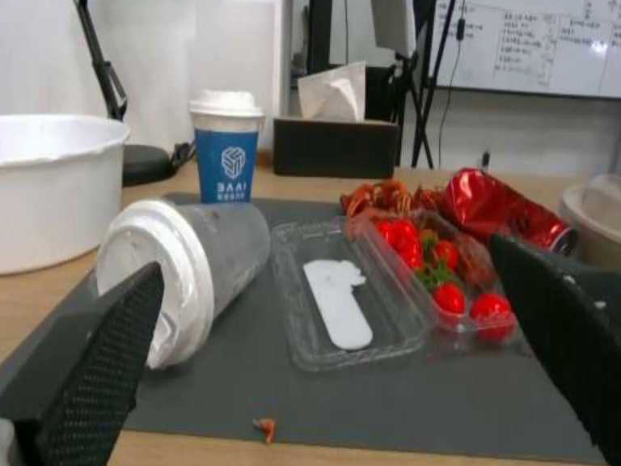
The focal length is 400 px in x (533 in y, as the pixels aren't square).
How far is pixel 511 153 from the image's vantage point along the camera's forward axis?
279.3 cm

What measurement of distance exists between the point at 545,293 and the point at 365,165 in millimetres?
642

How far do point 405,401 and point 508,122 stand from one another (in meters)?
2.847

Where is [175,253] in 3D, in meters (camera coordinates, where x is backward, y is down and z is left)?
(-0.242, 0.010, 0.085)

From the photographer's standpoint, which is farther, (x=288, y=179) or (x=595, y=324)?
(x=288, y=179)

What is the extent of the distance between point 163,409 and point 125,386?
0.173 metres

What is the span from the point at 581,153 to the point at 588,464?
10.385 ft

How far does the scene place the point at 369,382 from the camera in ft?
0.921

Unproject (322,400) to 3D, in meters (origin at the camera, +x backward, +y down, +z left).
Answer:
(-0.263, 0.083, -0.008)

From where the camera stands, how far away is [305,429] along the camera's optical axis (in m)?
0.241

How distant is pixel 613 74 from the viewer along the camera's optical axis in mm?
2492

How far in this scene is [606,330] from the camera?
8.1 cm

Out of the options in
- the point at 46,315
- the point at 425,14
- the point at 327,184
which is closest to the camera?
the point at 46,315

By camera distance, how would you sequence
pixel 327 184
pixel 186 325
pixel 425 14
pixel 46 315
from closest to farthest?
pixel 186 325, pixel 46 315, pixel 327 184, pixel 425 14

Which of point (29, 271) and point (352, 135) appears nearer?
point (29, 271)

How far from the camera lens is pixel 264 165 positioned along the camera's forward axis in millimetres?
778

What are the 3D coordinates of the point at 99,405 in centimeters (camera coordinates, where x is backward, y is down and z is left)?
(-8.0, 2.7, 4.4)

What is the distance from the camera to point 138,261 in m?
0.252

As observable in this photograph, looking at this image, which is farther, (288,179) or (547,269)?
(288,179)

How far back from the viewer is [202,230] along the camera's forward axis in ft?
0.878

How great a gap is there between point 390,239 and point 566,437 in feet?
0.709

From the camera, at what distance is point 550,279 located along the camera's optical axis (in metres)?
0.096

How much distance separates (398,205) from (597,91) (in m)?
2.674
